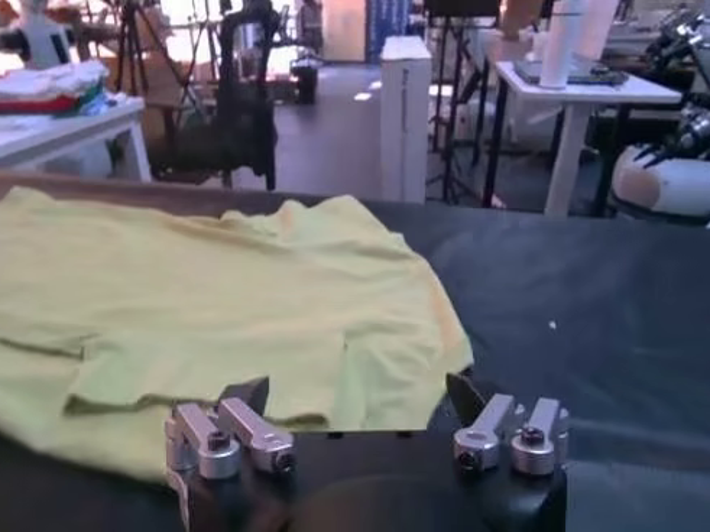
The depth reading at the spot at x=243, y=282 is 426 millimeters.
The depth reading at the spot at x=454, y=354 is 333 millimeters.
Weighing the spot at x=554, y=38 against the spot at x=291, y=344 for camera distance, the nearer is the spot at x=291, y=344.
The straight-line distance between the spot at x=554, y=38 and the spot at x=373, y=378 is 1134 millimeters.
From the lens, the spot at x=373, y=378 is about 321 millimeters away.
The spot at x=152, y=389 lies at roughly 306 millimeters from the camera.
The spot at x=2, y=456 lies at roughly 265 millimeters from the camera.
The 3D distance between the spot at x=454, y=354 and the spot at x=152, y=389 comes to 205 millimeters.
